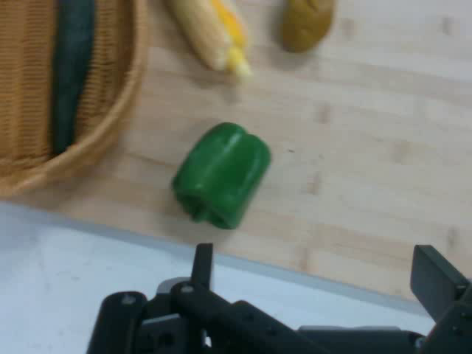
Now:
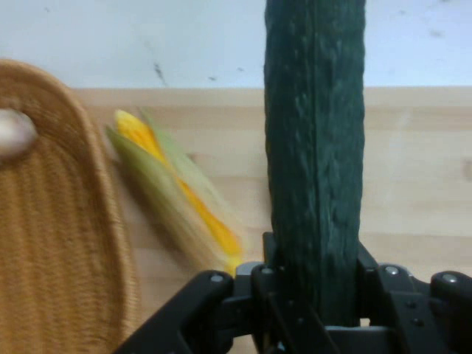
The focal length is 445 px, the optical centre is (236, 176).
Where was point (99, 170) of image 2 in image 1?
out of view
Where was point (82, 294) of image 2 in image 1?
[99, 64]
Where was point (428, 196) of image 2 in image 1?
[411, 41]
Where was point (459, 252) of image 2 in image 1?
[427, 86]
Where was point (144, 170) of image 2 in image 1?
out of view
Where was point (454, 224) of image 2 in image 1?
[428, 65]
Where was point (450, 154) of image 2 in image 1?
[437, 13]
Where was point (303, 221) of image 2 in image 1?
out of view
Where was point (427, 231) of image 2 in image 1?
[404, 67]
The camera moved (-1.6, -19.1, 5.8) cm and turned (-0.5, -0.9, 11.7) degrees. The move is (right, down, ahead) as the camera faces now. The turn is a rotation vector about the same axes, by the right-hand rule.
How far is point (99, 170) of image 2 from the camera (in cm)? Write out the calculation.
In image 1: out of view, so can't triangulate
Depth ≈ 35.6 cm
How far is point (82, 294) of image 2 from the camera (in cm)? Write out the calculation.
In image 1: (99, 64)
Lens distortion: small
With the camera's turn undone = (99, 64) rotated by (0.5, 0.9, -11.7) degrees = (86, 90)
Parallax in y = 90 - 294 = -204 px
Pixels from centre = 90 - 176 = -86 px
Depth = (focal length * move down - pixels from centre * move ahead) / parallax = (445 * (-19.1) - (-86) * 5.8) / (-204) = (-8499.5 - (-498.8)) / (-204) = -8000.7 / (-204) = 39.2 cm
